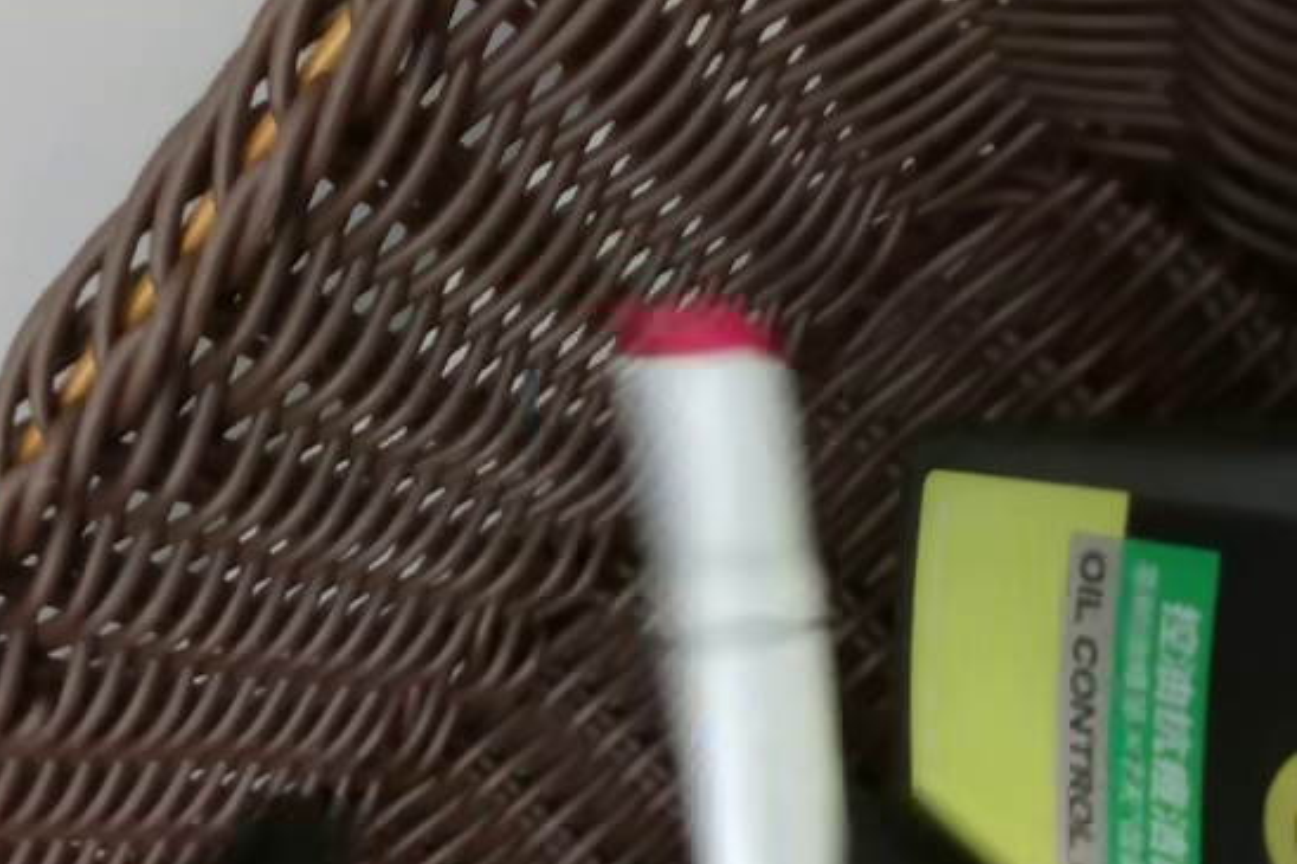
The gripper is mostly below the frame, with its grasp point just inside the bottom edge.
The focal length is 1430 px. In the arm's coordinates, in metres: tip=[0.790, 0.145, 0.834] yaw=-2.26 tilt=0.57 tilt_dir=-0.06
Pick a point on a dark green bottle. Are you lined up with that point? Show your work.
Dark green bottle: at (1108, 770)
Where the gripper would land: (739, 759)
Offset right in the image ≈ 0.042 m
Offset up in the image ≈ 0.005 m
Image right, in the arm's axes = (cos(yaw), sin(yaw)) = (cos(-2.26), sin(-2.26)) = (-0.636, -0.772)
Image up, in the arm's axes = (-sin(yaw), cos(yaw)) = (0.772, -0.636)
Move = offset right × image right + offset up × image up = 0.042 × (-0.636, -0.772) + 0.005 × (0.772, -0.636) = (-0.023, -0.036) m
New position = tip + move = (0.790, 0.145) + (-0.023, -0.036) = (0.767, 0.109) m
Distance to move = √((-0.023)² + (-0.036)²) = 0.043 m
Lined up (within 0.02 m)? 0.043 ≥ 0.02, so no
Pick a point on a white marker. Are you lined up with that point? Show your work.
White marker: at (730, 628)
Where the gripper would land: (739, 759)
Offset right in the image ≈ -0.001 m
Offset up in the image ≈ 0.016 m
Image right, in the arm's axes = (cos(yaw), sin(yaw)) = (cos(-2.26), sin(-2.26)) = (-0.636, -0.772)
Image up, in the arm's axes = (-sin(yaw), cos(yaw)) = (0.772, -0.636)
Move = offset right × image right + offset up × image up = -0.001 × (-0.636, -0.772) + 0.016 × (0.772, -0.636) = (0.013, -0.009) m
New position = tip + move = (0.790, 0.145) + (0.013, -0.009) = (0.803, 0.136) m
Distance to move = √(0.013² + (-0.009)²) = 0.016 m
Lined up (within 0.02 m)? 0.016 < 0.02, so yes
